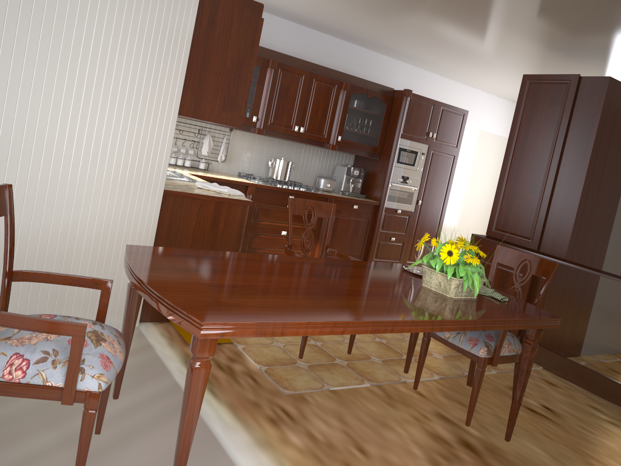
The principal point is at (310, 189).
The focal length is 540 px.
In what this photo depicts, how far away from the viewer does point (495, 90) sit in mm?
6915

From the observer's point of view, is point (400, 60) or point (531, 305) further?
point (400, 60)

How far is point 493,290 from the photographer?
2369 mm

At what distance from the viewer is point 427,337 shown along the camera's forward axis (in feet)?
8.33

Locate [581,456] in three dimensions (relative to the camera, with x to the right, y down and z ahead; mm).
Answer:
(1356, 1334, 2685)

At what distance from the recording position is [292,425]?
241 cm

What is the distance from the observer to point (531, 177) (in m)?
4.34

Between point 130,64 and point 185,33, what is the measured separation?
45 cm

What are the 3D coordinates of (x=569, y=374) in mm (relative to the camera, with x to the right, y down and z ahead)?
(1821, 1299, 3774)

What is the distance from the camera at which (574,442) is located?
9.30 feet

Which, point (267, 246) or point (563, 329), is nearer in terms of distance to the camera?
point (563, 329)

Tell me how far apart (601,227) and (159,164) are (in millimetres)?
3412

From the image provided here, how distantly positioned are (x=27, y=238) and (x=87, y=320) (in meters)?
0.99

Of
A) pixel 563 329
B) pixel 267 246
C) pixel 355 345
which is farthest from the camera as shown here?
pixel 267 246

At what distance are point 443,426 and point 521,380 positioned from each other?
672 millimetres

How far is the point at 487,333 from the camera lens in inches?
93.3

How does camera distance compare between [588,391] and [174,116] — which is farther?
[588,391]

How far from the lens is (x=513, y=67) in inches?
214

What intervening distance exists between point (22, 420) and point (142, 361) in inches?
28.8

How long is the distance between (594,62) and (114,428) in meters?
4.55

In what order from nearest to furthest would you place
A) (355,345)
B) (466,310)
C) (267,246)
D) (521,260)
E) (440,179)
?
(466,310)
(521,260)
(355,345)
(267,246)
(440,179)

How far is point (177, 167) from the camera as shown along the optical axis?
189 inches

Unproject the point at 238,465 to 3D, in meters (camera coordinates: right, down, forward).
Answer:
(-0.28, 1.04, 2.04)
